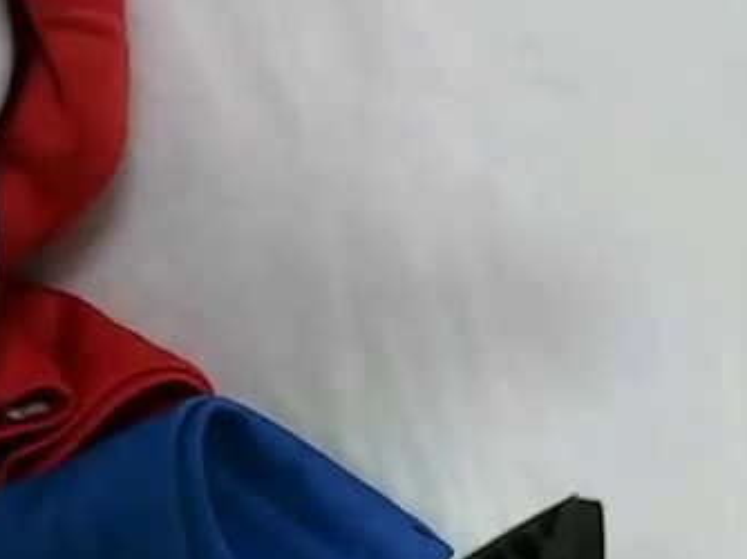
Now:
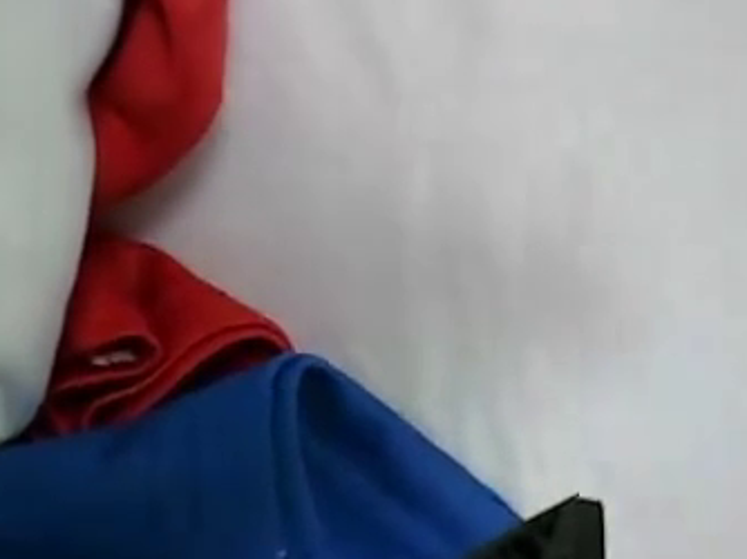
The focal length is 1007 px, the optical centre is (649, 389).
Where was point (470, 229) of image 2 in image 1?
[382, 262]
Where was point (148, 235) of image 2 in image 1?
[65, 282]
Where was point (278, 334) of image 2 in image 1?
[194, 375]
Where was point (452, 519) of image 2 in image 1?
[376, 552]
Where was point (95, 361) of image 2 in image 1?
[9, 414]
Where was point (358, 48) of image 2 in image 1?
[261, 87]
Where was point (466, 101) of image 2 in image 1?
[370, 137]
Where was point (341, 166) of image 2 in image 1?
[250, 205]
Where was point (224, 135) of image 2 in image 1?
[133, 178]
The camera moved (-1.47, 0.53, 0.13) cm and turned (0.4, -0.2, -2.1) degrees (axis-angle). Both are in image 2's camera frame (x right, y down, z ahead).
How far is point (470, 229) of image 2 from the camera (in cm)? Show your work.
Same point in image 1: (382, 262)
Lens distortion: small
With the camera's turn undone = (382, 262) rotated by (-0.4, 0.2, 2.1) degrees = (391, 260)
Disparity in x = 391 - 470 = -79 px
Pixels from centre = 391 - 649 = -258 px
Depth = (focal length * move right - pixels from centre * move ahead) / disparity = (1007 * (-1.47) - (-258) * 0.13) / (-79) = (-1480.29 - (-33.54)) / (-79) = -1446.75 / (-79) = 18.3 cm
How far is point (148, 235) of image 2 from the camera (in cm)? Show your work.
Same point in image 1: (65, 282)
Lens distortion: small
With the camera's turn undone = (65, 282) rotated by (-0.4, 0.2, 2.1) degrees = (74, 268)
Disparity in x = 74 - 148 = -74 px
Pixels from centre = 74 - 649 = -575 px
Depth = (focal length * move right - pixels from centre * move ahead) / disparity = (1007 * (-1.47) - (-575) * 0.13) / (-74) = (-1480.29 - (-74.75)) / (-74) = -1405.54 / (-74) = 19.0 cm
